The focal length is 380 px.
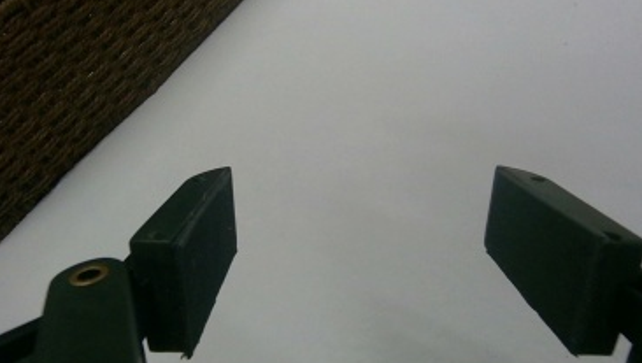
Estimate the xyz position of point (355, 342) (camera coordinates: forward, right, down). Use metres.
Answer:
(0.176, 0.016, 0.074)

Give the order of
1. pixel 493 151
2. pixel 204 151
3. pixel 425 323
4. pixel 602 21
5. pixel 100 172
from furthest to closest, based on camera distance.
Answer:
pixel 100 172, pixel 204 151, pixel 602 21, pixel 493 151, pixel 425 323

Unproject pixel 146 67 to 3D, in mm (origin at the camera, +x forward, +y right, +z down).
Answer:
(355, -163, -107)

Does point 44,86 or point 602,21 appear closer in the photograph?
point 602,21

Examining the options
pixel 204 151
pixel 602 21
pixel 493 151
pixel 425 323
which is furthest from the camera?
pixel 204 151

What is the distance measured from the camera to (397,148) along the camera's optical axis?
0.230 meters

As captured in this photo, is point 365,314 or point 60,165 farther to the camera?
point 60,165

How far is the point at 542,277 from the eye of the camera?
8.0 centimetres

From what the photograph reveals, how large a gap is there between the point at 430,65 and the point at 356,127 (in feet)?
0.224

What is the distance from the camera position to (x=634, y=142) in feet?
0.602

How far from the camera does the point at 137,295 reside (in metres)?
0.070

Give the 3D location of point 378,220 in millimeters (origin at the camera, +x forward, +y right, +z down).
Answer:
(208, 31, 21)

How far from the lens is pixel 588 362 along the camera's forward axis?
0.472 feet

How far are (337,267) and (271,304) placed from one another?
0.131 feet

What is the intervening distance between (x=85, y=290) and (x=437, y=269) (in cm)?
15.4

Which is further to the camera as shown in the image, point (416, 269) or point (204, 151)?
point (204, 151)

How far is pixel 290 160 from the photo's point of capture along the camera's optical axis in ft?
0.835

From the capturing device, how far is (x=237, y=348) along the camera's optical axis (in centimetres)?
19.4

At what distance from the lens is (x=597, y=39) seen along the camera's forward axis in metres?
0.224

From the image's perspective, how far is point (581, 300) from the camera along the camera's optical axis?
0.069 meters

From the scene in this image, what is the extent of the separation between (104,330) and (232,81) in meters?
0.300

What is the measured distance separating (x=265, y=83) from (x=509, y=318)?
0.241m

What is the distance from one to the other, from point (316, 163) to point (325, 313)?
95mm
